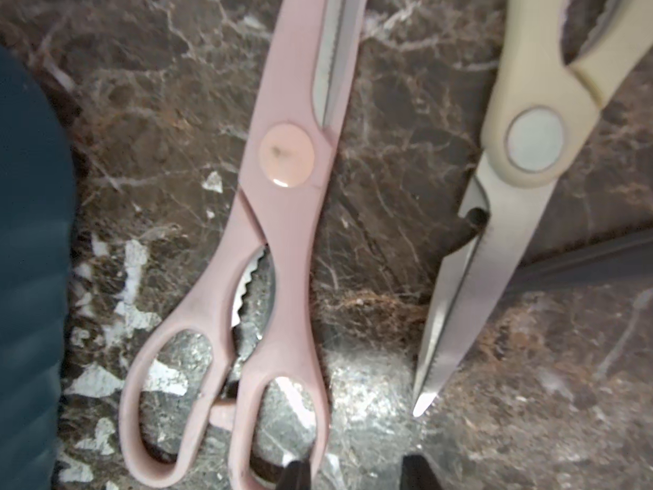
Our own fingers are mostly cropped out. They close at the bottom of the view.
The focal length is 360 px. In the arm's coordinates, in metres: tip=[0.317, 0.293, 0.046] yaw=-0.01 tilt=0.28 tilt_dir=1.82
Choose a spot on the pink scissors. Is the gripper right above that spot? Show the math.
Pink scissors: at (315, 42)
Going straight down, the gripper lands at: (357, 406)
Offset right in the image ≈ -0.011 m
Offset up in the image ≈ 0.108 m
Image right, in the arm's axes = (cos(yaw), sin(yaw)) = (cos(-0.01), sin(-0.01)) = (1.000, -0.010)
Image up, in the arm's axes = (-sin(yaw), cos(yaw)) = (0.010, 1.000)
Move = offset right · image right + offset up · image up = -0.011 · (1.000, -0.010) + 0.108 · (0.010, 1.000) = (-0.010, 0.108) m
Target = tip + move = (0.317, 0.293) + (-0.010, 0.108) = (0.307, 0.401) m
Distance to move = √((-0.010)² + 0.108²) = 0.108 m
Lined up (within 0.02 m)? 0.108 ≥ 0.02, so no
